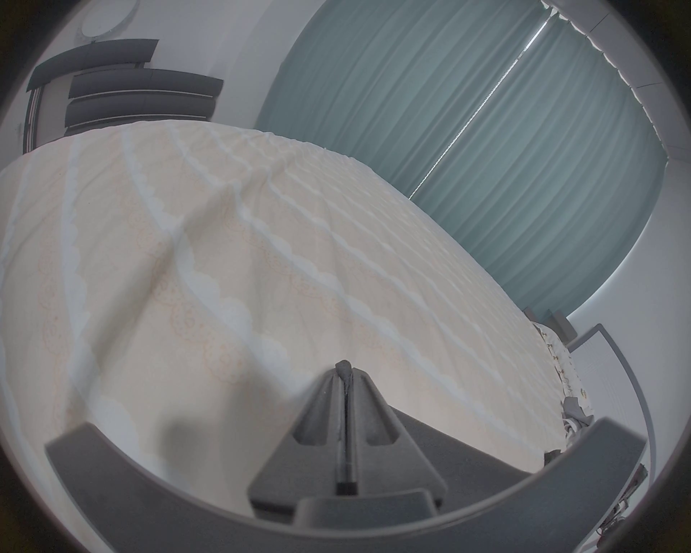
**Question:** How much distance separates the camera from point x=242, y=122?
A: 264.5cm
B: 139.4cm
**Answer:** B

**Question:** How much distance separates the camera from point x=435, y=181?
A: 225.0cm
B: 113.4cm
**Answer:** B

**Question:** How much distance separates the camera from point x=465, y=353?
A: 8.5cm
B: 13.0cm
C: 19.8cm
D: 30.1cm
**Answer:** C

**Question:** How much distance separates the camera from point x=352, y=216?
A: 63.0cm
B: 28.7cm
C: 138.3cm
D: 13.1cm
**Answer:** B

